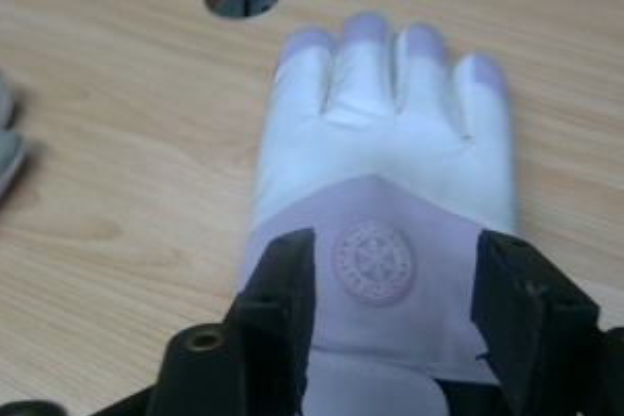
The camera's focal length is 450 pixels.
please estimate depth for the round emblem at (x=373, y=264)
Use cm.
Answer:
15.0 centimetres
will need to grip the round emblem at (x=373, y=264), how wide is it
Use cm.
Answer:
2.7 centimetres
